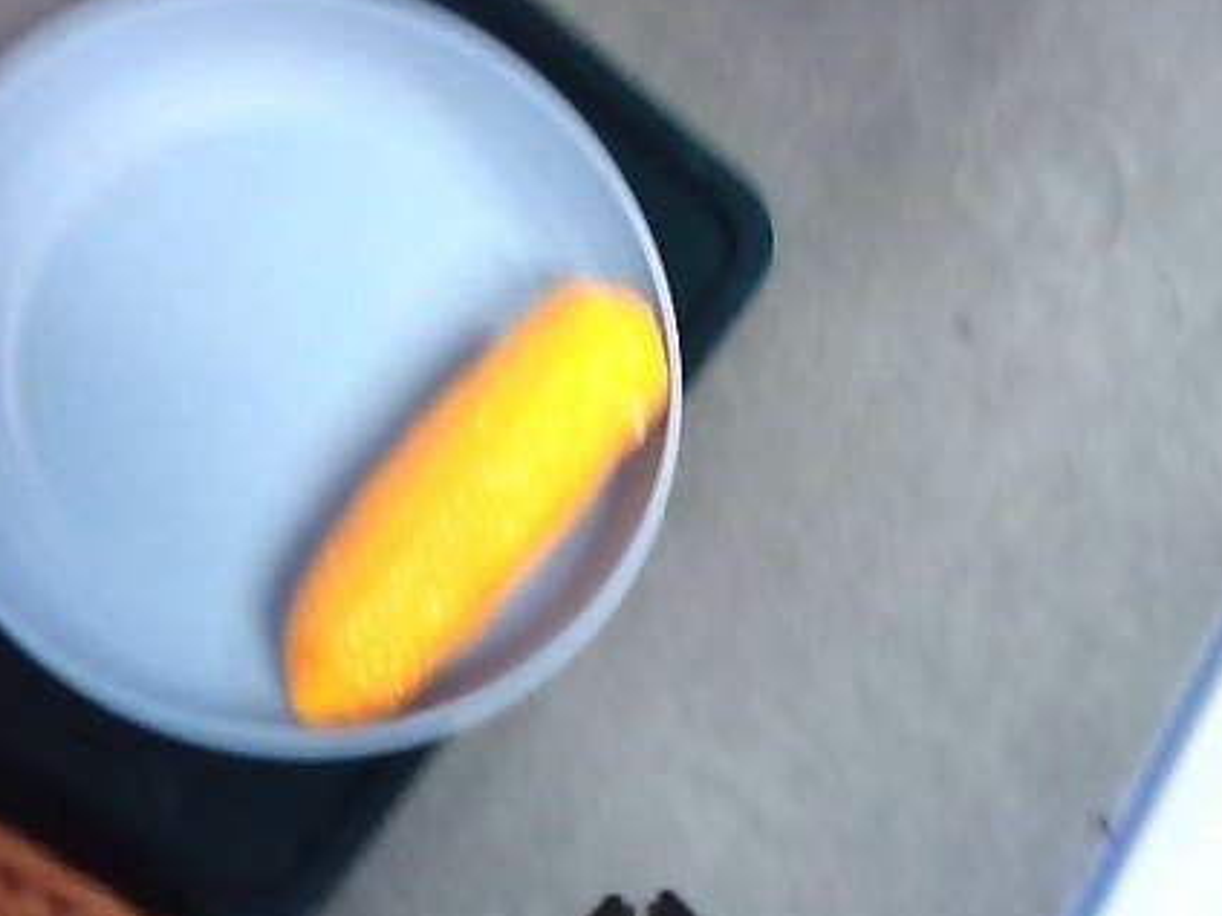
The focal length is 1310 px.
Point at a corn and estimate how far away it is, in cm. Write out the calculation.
Position in the image: (495, 469)
Edges: (295, 706), (640, 301)
Size in pixels = sqrt((640 - 295)^2 + (706 - 301)^2) = 532 px
True size: about 14.5 cm
Distance from the camera = focal length * true size / size in pixels = 1310 * 14.5 / 532 = 35.7 cm
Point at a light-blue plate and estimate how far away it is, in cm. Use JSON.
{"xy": [212, 229], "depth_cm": 37.4}
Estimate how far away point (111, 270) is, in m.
0.364
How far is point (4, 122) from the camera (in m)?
0.346
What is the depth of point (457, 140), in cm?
38.9
